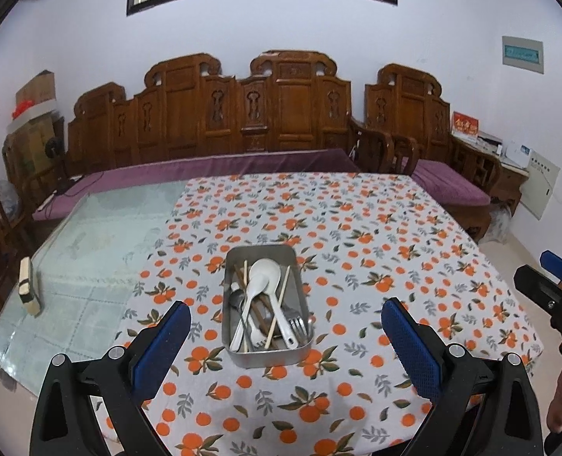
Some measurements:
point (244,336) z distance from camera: 13.1 inches
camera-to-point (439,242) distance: 20.3 inches
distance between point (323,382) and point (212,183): 26.7 inches
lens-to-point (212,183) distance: 30.3 inches
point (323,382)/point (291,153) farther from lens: point (291,153)
